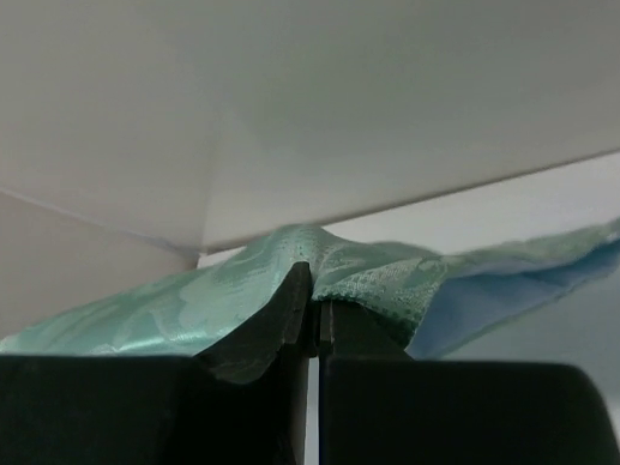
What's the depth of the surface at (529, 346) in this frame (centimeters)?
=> Relative to the camera, the surface at (529, 346) sits at a depth of 45.6 cm.
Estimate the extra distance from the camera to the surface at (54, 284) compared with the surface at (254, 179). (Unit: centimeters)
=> The depth offset of the surface at (54, 284) relative to the surface at (254, 179) is 19.2 cm.
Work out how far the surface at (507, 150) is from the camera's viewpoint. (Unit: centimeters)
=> From where the picture was taken, the surface at (507, 150) is about 48.6 cm away.
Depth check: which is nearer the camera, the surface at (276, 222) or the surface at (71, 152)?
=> Of the surface at (71, 152) and the surface at (276, 222), the one nearer the lens is the surface at (71, 152).
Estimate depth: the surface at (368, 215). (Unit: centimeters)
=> The photo places the surface at (368, 215) at a depth of 67.3 cm.
